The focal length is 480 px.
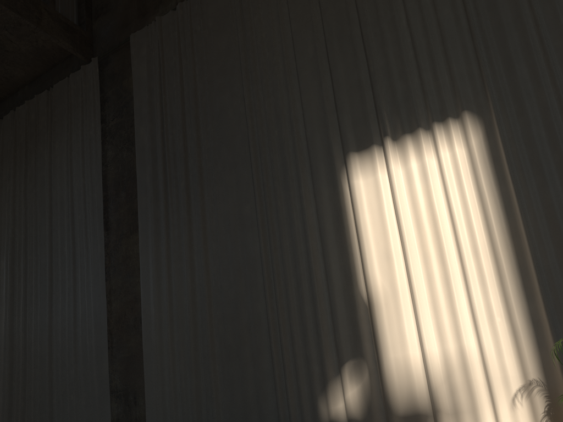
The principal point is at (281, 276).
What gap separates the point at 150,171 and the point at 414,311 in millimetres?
5485

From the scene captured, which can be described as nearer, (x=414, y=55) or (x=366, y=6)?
(x=414, y=55)

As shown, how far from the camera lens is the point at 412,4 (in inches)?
265

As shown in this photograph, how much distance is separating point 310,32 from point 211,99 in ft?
6.59

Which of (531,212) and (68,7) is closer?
(531,212)

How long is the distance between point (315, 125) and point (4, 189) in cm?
817

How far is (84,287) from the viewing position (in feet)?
30.8

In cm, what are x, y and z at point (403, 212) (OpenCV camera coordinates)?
(160, -83, 630)

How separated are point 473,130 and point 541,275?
1.99m

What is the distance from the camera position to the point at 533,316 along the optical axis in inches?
214

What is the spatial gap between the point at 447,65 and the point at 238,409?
18.4 feet

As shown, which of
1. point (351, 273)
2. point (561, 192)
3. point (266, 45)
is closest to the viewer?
point (561, 192)

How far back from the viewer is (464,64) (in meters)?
6.27

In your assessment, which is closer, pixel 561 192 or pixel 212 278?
pixel 561 192

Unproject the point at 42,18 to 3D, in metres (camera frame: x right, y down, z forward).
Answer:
(-4.78, -5.14, 9.65)

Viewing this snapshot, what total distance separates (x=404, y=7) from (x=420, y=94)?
1.38 meters

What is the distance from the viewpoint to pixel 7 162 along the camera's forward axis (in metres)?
11.5

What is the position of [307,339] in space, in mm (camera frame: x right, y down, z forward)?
(357, 889, 6752)

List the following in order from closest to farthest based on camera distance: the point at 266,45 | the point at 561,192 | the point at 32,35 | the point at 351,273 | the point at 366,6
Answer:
the point at 561,192
the point at 351,273
the point at 366,6
the point at 266,45
the point at 32,35

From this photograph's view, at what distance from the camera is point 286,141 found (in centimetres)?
746

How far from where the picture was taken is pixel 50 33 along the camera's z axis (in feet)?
32.0

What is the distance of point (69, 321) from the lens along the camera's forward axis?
940 cm

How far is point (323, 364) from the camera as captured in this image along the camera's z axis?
21.5 feet
